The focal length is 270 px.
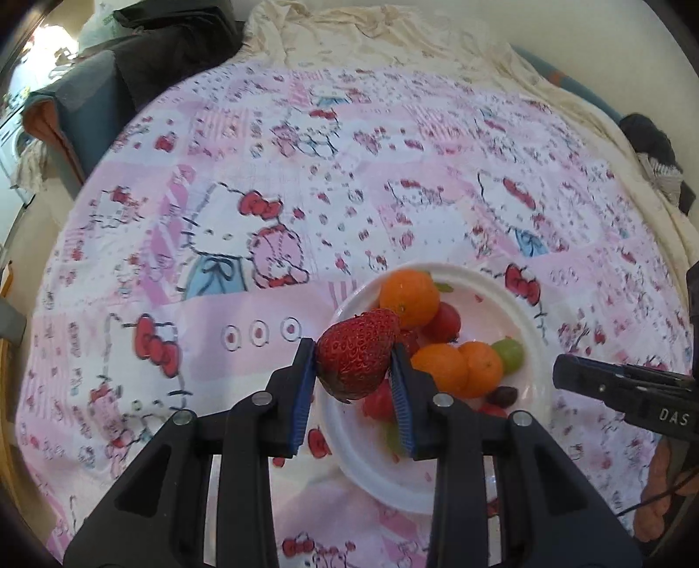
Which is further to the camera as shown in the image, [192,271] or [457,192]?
[457,192]

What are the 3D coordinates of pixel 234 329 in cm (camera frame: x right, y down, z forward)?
(-8.4, 3.5, 17.8)

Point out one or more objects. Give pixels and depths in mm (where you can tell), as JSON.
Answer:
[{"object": "pink Hello Kitty cloth", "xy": [271, 184], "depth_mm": 254}, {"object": "white plate", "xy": [530, 323], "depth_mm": 203}, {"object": "chair", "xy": [89, 105]}, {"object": "red strawberry", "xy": [356, 360], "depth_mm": 109}, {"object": "dark grape", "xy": [502, 395], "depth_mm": 175}, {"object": "cream cloth", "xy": [393, 39]}]

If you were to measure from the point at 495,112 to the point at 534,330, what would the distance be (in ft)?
1.772

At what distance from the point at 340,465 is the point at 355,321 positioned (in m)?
0.093

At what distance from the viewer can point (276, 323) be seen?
0.604 feet

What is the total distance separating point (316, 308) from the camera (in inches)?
7.59

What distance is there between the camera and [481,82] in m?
0.662

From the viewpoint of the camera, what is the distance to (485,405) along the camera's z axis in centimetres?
17.5

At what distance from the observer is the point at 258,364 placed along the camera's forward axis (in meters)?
0.173

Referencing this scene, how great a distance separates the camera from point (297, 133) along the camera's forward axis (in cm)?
30.9

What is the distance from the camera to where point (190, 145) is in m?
0.248

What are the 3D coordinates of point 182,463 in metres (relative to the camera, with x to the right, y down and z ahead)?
(-0.042, 0.046, 0.046)

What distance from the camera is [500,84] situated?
26.28 inches

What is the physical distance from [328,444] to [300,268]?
0.127 metres

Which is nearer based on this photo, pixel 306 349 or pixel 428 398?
pixel 428 398

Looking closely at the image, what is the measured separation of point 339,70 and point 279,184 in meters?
0.521

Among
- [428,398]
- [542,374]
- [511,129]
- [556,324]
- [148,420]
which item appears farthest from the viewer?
[511,129]
